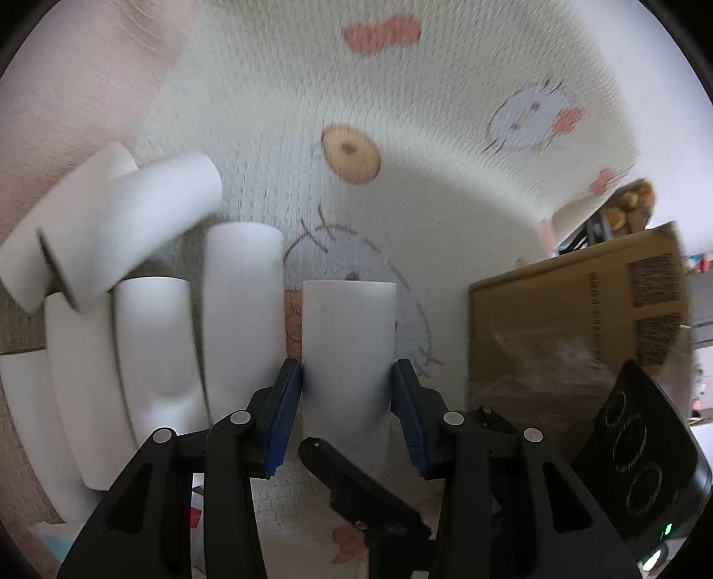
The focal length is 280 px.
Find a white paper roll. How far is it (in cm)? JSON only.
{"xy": [347, 318], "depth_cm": 10.6}
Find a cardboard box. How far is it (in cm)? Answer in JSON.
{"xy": [585, 296], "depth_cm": 13.4}
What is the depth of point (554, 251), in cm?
36.2
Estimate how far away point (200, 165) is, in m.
0.117
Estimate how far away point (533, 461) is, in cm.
5.3
